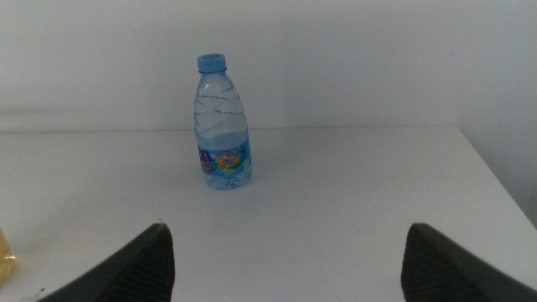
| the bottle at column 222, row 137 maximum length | 0.165 m |
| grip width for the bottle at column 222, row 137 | 0.062 m |
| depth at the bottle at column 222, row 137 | 0.451 m |
